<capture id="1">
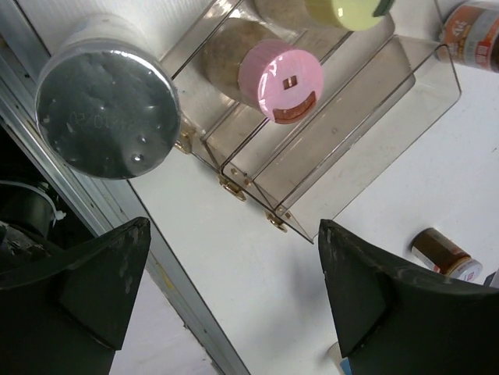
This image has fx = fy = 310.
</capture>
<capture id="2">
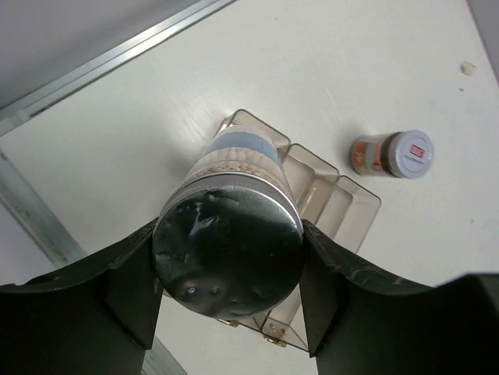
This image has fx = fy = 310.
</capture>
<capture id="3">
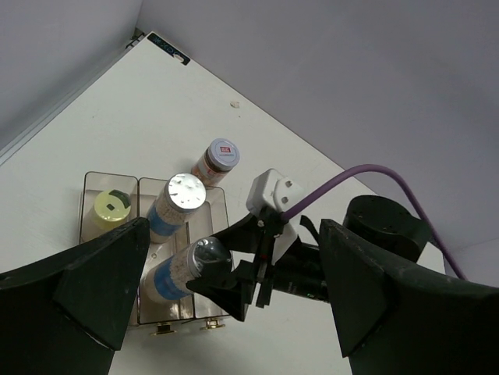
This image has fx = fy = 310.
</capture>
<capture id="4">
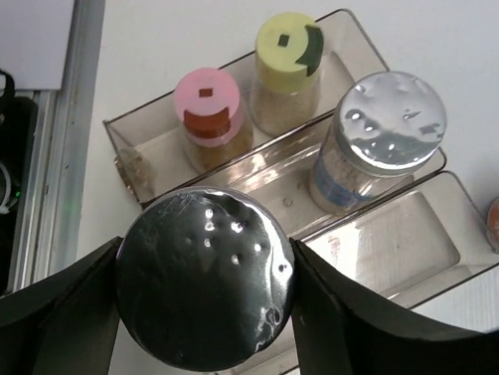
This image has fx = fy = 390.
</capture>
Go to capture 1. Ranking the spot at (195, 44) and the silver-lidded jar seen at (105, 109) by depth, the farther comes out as the spot at (195, 44).
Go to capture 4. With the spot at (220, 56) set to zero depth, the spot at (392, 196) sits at -2.2 in.
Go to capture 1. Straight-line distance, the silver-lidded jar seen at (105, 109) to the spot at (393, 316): 4.8 in.
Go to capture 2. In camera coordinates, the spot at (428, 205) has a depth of 20.3 in.
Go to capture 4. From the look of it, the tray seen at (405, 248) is 13.8 in from the camera.
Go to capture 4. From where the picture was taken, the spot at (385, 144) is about 8.4 in away.
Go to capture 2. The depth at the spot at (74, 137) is 14.2 in.
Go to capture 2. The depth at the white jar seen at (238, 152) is 5.7 in.
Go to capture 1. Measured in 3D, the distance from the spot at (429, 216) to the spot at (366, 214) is 6.2 in.
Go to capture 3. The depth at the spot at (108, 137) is 22.4 in.
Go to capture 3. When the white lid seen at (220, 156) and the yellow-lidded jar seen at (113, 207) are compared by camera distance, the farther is the white lid.
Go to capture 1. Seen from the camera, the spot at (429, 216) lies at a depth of 21.3 in.
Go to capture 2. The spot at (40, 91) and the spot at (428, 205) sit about 23.5 in from each other.
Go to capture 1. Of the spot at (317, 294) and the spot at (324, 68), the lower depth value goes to the spot at (324, 68).
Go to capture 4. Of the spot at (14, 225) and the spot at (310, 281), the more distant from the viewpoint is the spot at (14, 225).
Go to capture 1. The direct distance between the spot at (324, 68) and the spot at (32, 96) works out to 10.5 in.
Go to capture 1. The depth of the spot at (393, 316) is 2.9 in.
